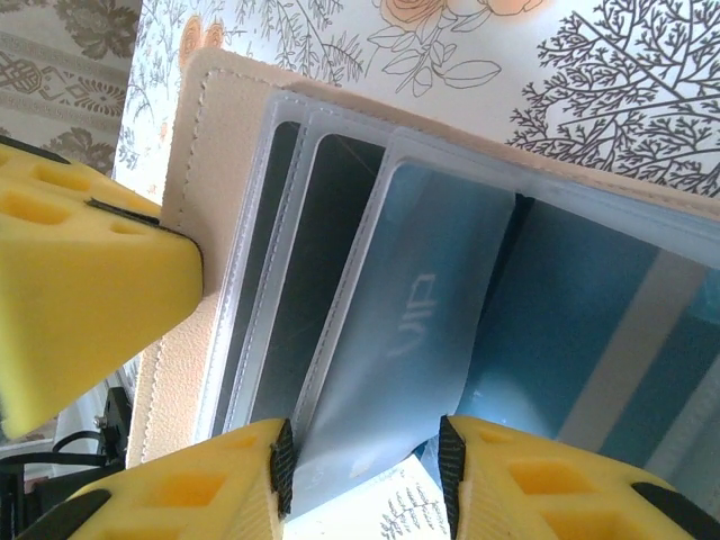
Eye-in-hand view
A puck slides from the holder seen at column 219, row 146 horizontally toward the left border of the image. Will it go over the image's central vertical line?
no
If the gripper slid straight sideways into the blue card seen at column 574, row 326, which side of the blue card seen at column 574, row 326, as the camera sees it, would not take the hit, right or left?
right
